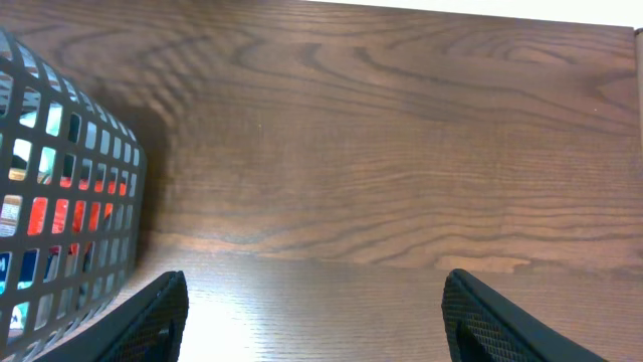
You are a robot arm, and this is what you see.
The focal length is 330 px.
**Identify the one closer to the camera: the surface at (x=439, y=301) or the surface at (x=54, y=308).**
The surface at (x=54, y=308).

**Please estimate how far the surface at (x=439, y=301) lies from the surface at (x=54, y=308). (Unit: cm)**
39.1 cm.

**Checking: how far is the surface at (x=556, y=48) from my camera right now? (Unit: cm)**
45.7 cm.

